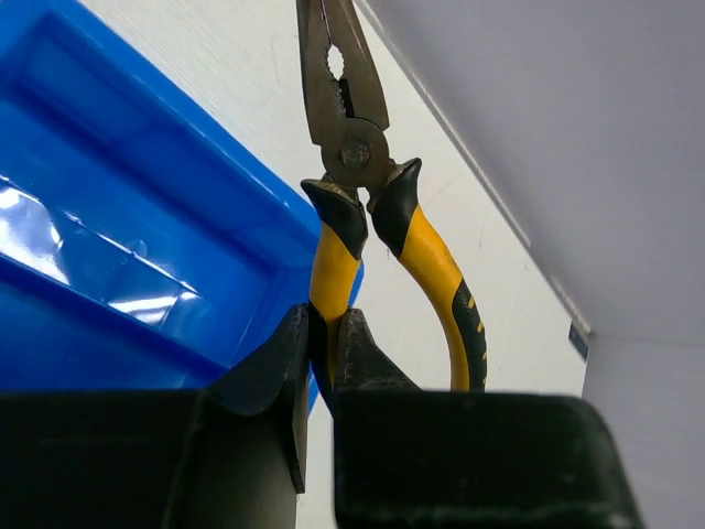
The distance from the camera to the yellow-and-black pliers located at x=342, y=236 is 12.3 cm.
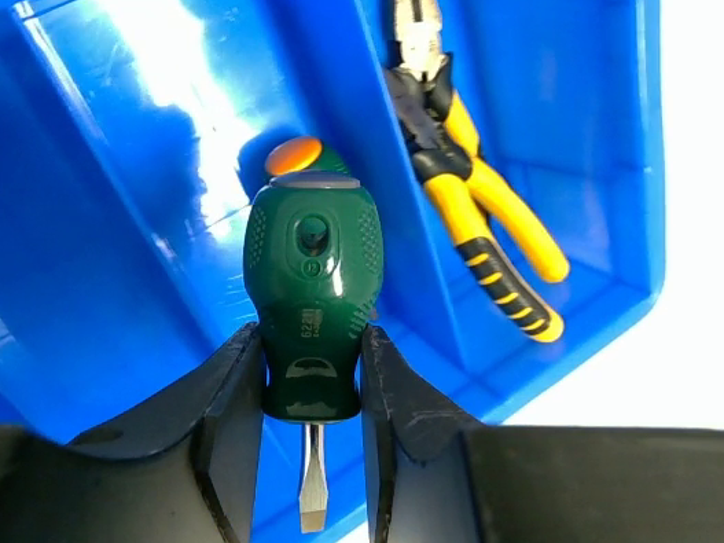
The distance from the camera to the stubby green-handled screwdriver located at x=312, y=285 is 12.2 cm.
